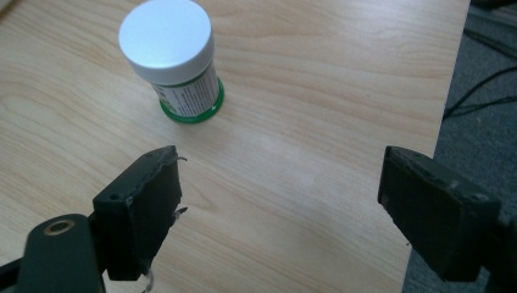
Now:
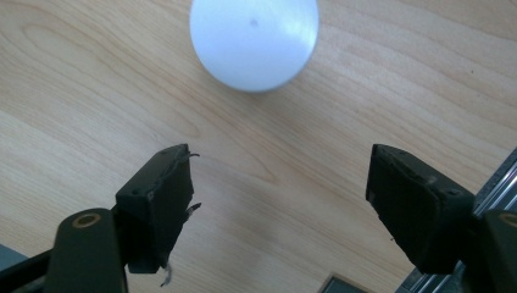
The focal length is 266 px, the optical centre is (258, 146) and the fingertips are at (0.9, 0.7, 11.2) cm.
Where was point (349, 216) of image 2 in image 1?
[300, 242]
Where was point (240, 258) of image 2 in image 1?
out of view
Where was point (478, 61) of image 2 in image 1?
[369, 88]
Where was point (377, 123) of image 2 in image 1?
[303, 142]
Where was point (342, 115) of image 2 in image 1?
[270, 138]
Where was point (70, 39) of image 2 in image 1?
[38, 101]
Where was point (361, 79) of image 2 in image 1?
[280, 109]
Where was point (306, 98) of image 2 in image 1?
[235, 127]
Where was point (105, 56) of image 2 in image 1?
[64, 111]
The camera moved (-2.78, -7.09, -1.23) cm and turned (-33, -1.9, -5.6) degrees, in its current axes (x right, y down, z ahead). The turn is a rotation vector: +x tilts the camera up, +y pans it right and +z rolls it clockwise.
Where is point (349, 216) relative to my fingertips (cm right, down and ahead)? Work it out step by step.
Same point in image 1: (300, 242)
Lens distortion: small
Corrected for the turn = (300, 242) rotated by (33, 1.9, 5.6) degrees = (306, 88)
Parallax in y = 88 - 216 = -128 px
Pixels from centre = 88 - 146 = -58 px
Depth = (focal length * move down - pixels from centre * move ahead) / parallax = (266 * (-7.09) - (-58) * (-1.23)) / (-128) = (-1885.94 - 71.34) / (-128) = -1957.28 / (-128) = 15.3 cm
Right of the camera = (x - centre x) * depth / focal length = (349 - 258) * 15.3 / 266 = 5.2 cm
Down from the camera = (y - centre y) * depth / focal length = (216 - 146) * 15.3 / 266 = 4.0 cm
Offset = (right, down, depth) - fingertips = (5.2, 4.0, 15.3) - (0.9, 0.7, 11.2) = (4.3, 3.3, 4.1) cm
Would closing now pinch that exact spot? no
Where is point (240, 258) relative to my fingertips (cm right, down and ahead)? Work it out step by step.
Same point in image 1: out of view, so can't triangulate
Depth ≈ 15.9 cm
Right of the camera = (x - centre x) * depth / focal length = (240 - 258) * 15.9 / 266 = -1.1 cm
Down from the camera = (y - centre y) * depth / focal length = (258 - 146) * 15.9 / 266 = 6.7 cm
Offset = (right, down, depth) - fingertips = (-1.1, 6.7, 15.9) - (0.9, 0.7, 11.2) = (-2.0, 6.0, 4.7) cm
Would closing now pinch that exact spot? no
